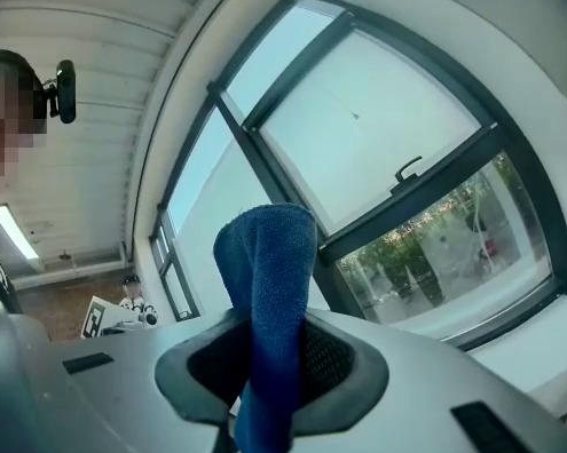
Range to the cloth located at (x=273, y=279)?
8.7 cm.
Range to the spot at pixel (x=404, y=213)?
55.7 cm.
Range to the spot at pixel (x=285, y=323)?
8.2 cm.
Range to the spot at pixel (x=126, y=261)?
264.2 cm.
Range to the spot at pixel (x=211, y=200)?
131.8 cm.
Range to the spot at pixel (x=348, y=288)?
79.2 cm.
